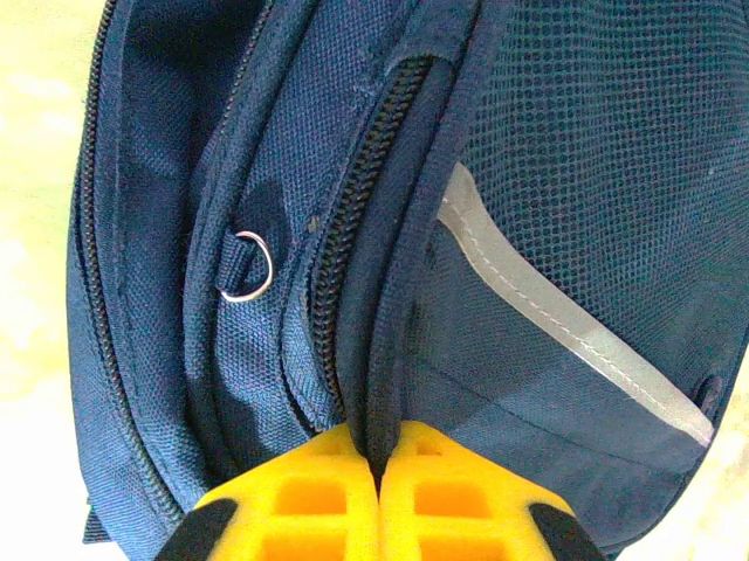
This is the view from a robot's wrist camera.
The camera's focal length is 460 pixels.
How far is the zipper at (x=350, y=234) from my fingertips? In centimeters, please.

4 centimeters

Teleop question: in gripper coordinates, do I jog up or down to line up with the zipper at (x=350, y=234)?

up

